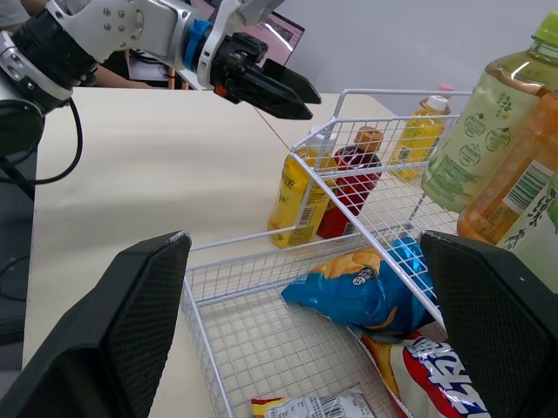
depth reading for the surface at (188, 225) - 415 mm
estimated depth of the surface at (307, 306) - 336 mm
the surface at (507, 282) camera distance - 67 mm
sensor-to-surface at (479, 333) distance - 74 mm
